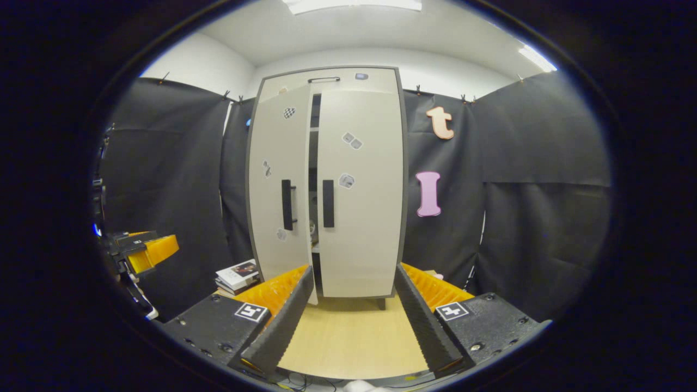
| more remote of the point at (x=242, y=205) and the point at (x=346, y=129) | the point at (x=242, y=205) |
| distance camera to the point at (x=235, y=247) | 102.2 centimetres |
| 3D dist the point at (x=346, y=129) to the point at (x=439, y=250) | 103.7 centimetres |
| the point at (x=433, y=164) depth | 101.3 centimetres |
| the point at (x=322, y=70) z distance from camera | 48.2 centimetres |
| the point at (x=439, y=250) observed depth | 103.1 centimetres |
